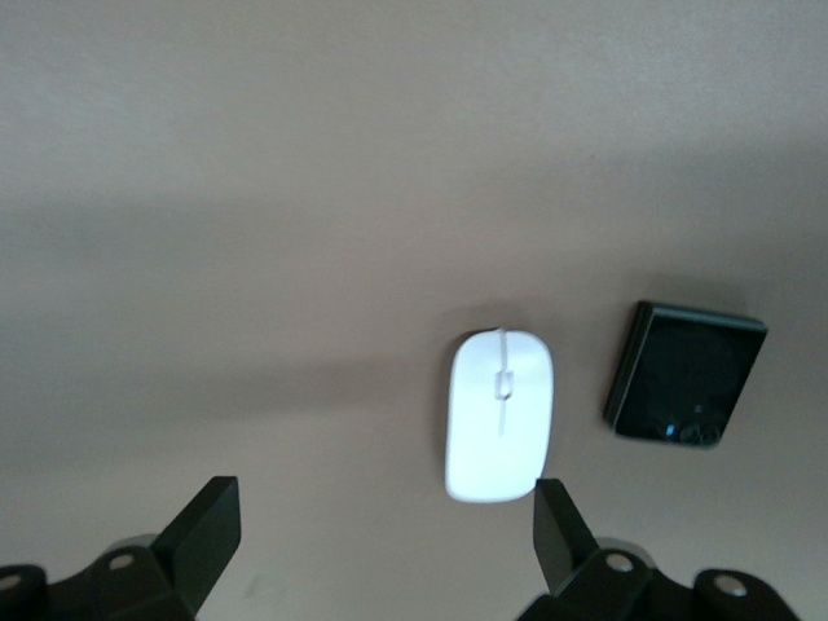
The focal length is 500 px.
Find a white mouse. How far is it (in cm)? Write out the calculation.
Pixel: (501, 369)
Edge pixels: (449, 413), (550, 418)
Size in pixels = √((550 − 449)² + (418 − 413)²) = 101 px
Actual size ≈ 5.7 cm
Depth = focal length × actual size ÷ size in pixels = 500 × 5.7 ÷ 101 = 28.2 cm
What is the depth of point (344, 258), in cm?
26.6
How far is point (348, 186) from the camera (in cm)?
25.5
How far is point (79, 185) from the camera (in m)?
0.246
